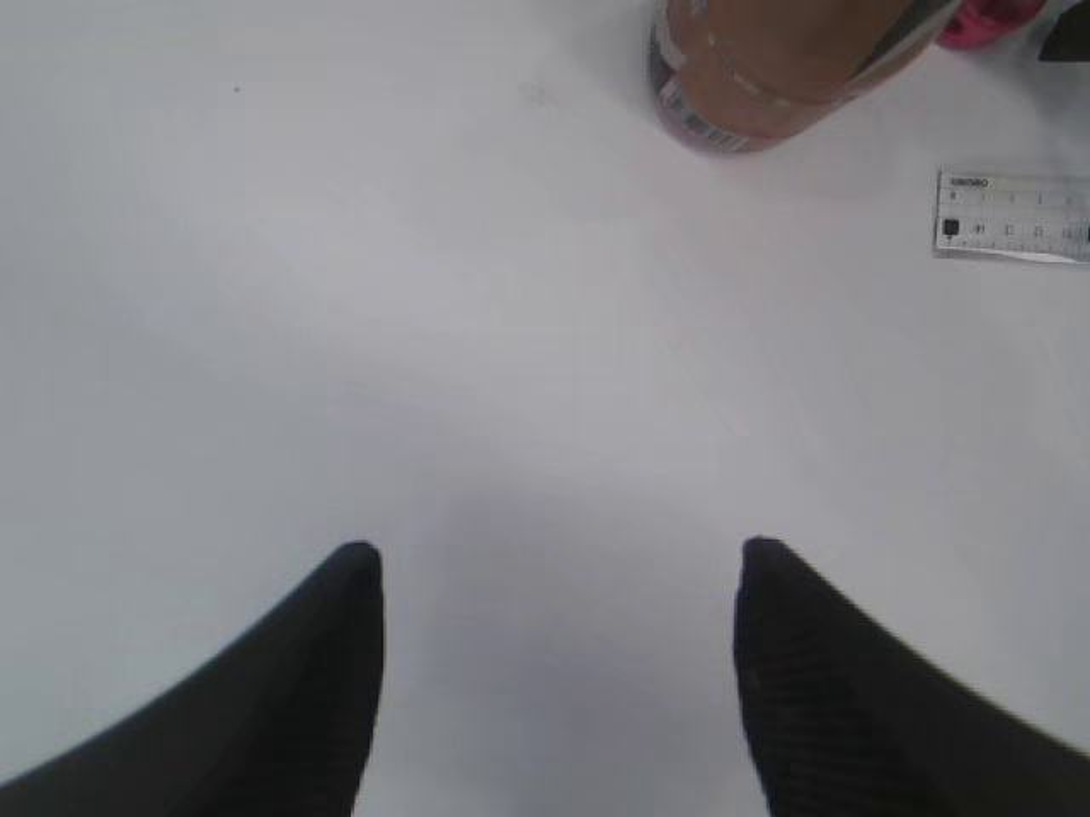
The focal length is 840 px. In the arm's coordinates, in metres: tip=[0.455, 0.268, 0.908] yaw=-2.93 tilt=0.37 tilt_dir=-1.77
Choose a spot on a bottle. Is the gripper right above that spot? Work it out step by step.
Bottle: at (746, 72)
Where the gripper would land: (483, 467)
Gap right in the image ~ 0.060 m
Gap up in the image ~ 0.106 m
Image right, in the arm's axes = (cos(yaw), sin(yaw)) = (cos(-2.93), sin(-2.93)) = (-0.978, -0.210)
Image up, in the arm's axes = (-sin(yaw), cos(yaw)) = (0.210, -0.978)
Move = gap right * image right + gap up * image up = 0.060 * (-0.978, -0.210) + 0.106 * (0.210, -0.978) = (-0.036, -0.116) m
New position = tip + move = (0.455, 0.268) + (-0.036, -0.116) = (0.419, 0.152) m
Length of the move = sqrt((-0.036)**2 + (-0.116)**2) = 0.121 m
Lined up (within 0.02 m)? 0.121 >= 0.02, so no
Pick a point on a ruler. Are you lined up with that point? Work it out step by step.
Ruler: at (990, 213)
Where the gripper would land: (483, 467)
Gap right in the image ~ 0.171 m
Gap up in the image ~ 0.085 m
Image right, in the arm's axes = (cos(yaw), sin(yaw)) = (cos(-2.93), sin(-2.93)) = (-0.978, -0.210)
Image up, in the arm's axes = (-sin(yaw), cos(yaw)) = (0.210, -0.978)
Move = gap right * image right + gap up * image up = 0.171 * (-0.978, -0.210) + 0.085 * (0.210, -0.978) = (-0.149, -0.119) m
New position = tip + move = (0.455, 0.268) + (-0.149, -0.119) = (0.306, 0.149) m
Length of the move = sqrt((-0.149)**2 + (-0.119)**2) = 0.191 m
Lined up (within 0.02 m)? 0.191 >= 0.02, so no
